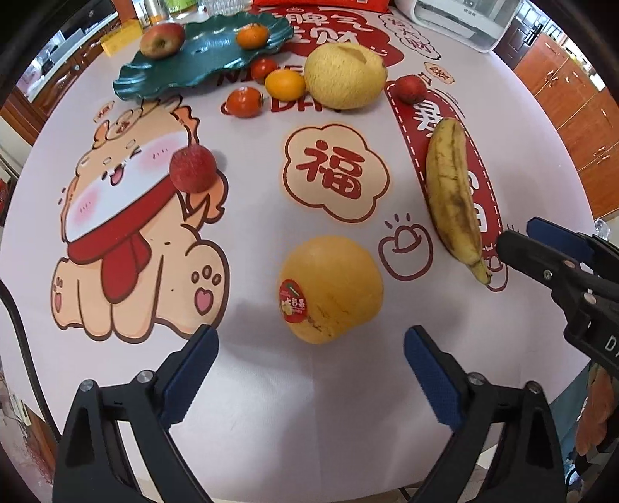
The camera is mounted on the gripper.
<question>Could a parallel gripper set to 28 mm close around the large yellow pear at [329, 283]?</question>
<answer>No.</answer>
<question>Please compare the large yellow pear at [329, 283] and the apple at [409, 88] and say which is nearer to the camera.</question>
<answer>The large yellow pear.</answer>
